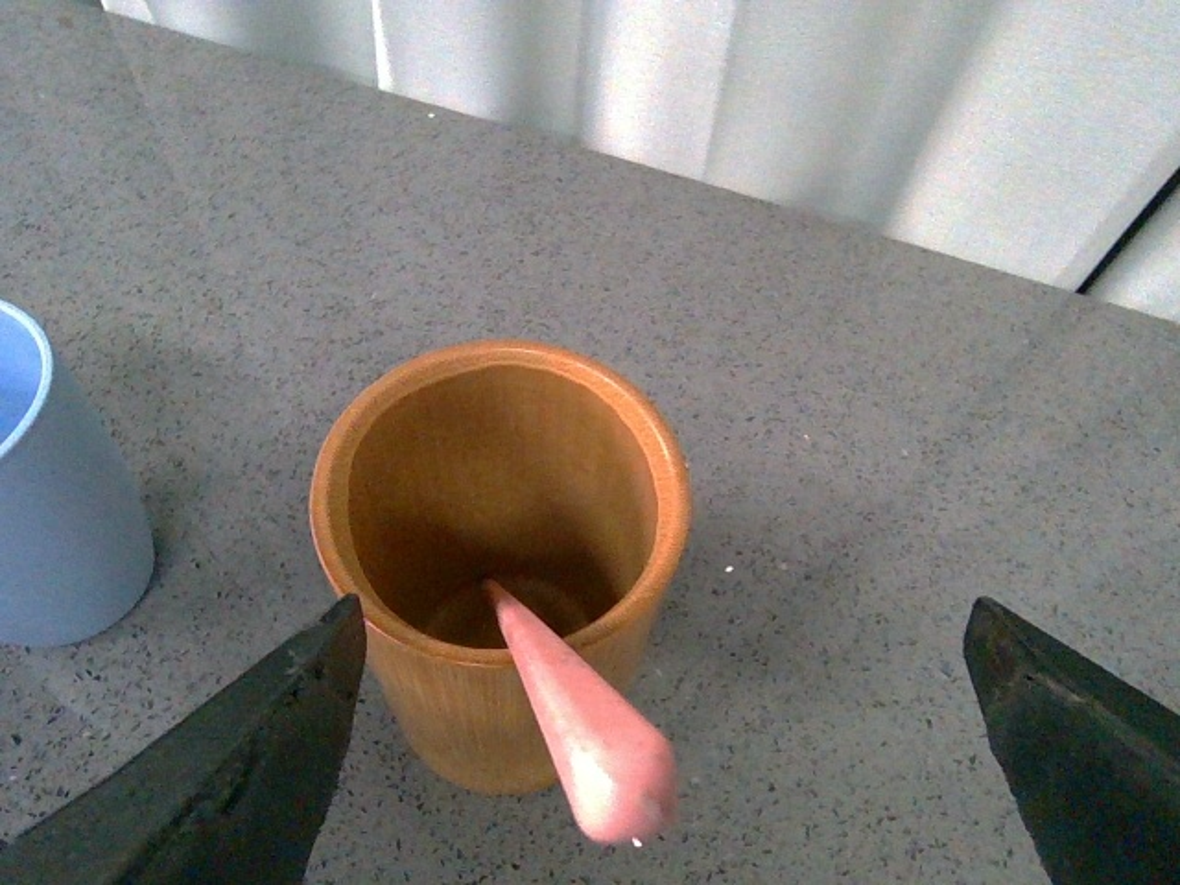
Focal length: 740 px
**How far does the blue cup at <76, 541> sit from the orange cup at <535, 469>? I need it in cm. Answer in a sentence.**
Between the orange cup at <535, 469> and the blue cup at <76, 541>, the distance is 13 cm.

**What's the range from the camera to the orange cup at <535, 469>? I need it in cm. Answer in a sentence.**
From where the picture was taken, the orange cup at <535, 469> is about 20 cm away.

